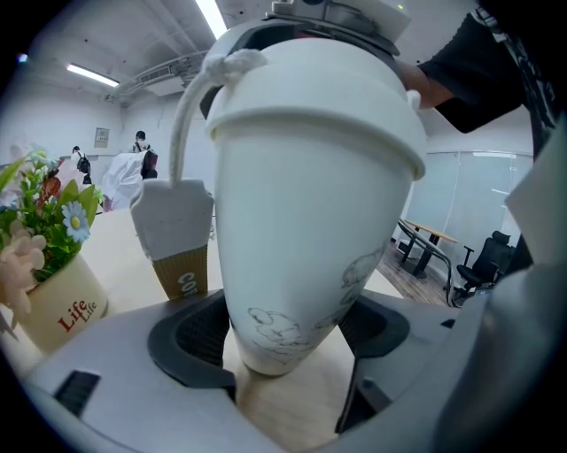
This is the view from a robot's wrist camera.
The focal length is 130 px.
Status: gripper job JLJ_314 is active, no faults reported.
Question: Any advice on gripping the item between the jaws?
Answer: Squeeze it gently and keep it upright in case there's liquid inside.

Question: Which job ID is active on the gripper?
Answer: JLJ_314

Question: Depth to point (223, 211), please.
Answer: approximately 73 mm

Question: Which one is more distant from the lens: point (241, 242) or point (202, 145)?
Answer: point (202, 145)

Question: Measured from the camera, is point (217, 295) farther than point (259, 201)? Answer yes or no.
Answer: yes

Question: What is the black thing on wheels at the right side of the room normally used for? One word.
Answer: Sitting

Question: Depth-wise, which is further back, point (260, 333) or the white travel cup near (311, 220)?
Answer: point (260, 333)

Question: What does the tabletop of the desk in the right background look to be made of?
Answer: Wood, or wood-look laminate

